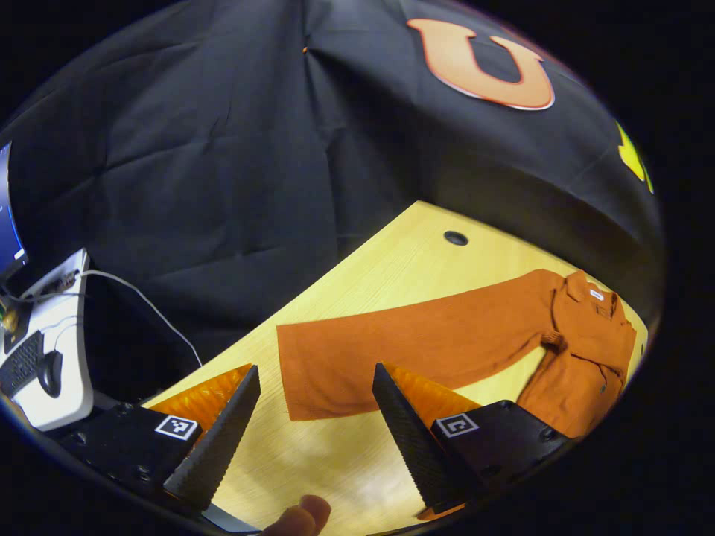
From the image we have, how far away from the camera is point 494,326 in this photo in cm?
26.9

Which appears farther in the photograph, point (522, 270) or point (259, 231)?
point (259, 231)

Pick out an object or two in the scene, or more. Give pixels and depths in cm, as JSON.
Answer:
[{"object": "outstretched sleeve", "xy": [412, 346], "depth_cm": 24.7}]

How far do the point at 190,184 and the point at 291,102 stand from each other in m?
0.323

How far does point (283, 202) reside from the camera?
22.00 inches

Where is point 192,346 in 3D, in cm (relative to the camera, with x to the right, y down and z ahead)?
(-54.3, 30.3, 61.6)

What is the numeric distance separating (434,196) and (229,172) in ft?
1.637

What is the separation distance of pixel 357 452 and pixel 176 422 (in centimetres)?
16.6

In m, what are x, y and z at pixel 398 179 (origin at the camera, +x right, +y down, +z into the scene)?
(0.111, -0.255, 0.569)

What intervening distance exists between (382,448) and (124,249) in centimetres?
70.2

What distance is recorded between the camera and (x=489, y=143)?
35.3cm

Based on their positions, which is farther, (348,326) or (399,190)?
(399,190)

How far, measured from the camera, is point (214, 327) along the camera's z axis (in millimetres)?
669

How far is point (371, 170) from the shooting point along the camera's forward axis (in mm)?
560

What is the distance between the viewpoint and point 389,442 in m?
0.157

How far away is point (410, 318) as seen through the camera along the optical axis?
282 millimetres

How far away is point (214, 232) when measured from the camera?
518mm

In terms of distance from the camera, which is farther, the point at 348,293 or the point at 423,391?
the point at 348,293
